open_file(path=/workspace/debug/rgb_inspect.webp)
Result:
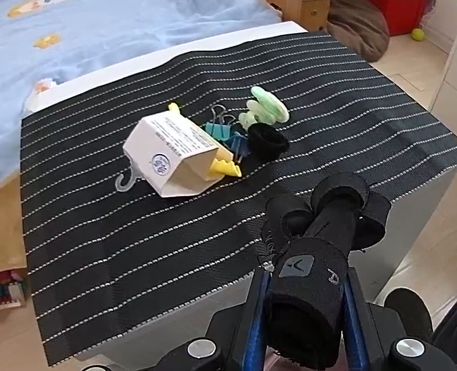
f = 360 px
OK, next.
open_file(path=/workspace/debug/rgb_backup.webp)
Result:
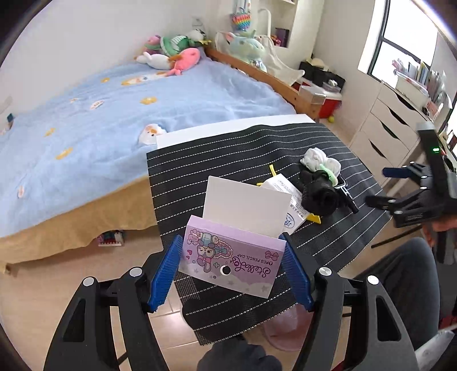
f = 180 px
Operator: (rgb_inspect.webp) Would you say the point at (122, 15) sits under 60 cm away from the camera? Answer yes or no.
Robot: No
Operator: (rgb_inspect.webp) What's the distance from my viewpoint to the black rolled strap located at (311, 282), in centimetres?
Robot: Roughly 9.6 cm from the viewpoint.
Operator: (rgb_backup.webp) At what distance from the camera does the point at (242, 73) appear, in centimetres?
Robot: The point at (242, 73) sits about 66.0 cm away.
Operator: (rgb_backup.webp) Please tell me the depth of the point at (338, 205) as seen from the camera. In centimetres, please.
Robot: Estimated at 24.4 cm.
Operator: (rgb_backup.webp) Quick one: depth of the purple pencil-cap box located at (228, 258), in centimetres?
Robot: The purple pencil-cap box located at (228, 258) sits about 10.3 cm away.
